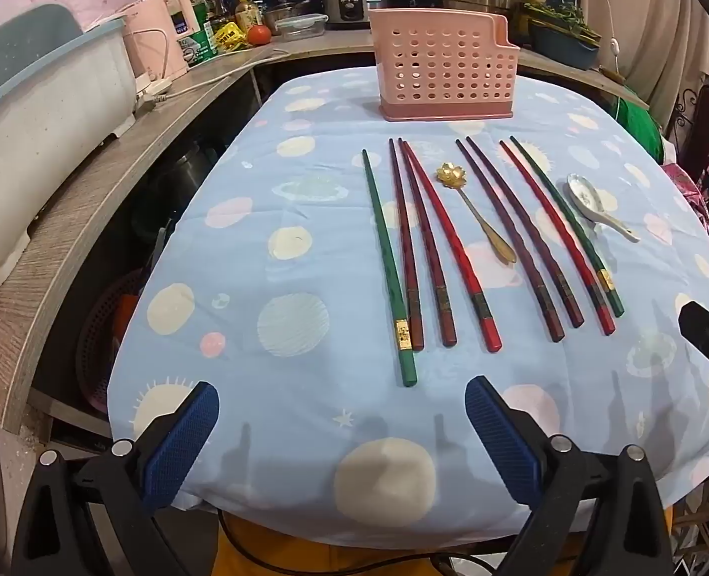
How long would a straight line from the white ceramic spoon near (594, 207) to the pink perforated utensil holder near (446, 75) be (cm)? approx 22.4 cm
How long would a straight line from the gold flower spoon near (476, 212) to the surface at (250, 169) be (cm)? approx 23.7 cm
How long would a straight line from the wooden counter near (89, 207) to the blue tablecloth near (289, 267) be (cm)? approx 21.3 cm
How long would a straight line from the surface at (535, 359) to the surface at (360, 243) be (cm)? approx 14.7 cm
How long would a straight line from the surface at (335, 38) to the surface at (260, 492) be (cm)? approx 91.7 cm
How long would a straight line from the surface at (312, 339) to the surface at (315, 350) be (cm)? approx 0.8 cm
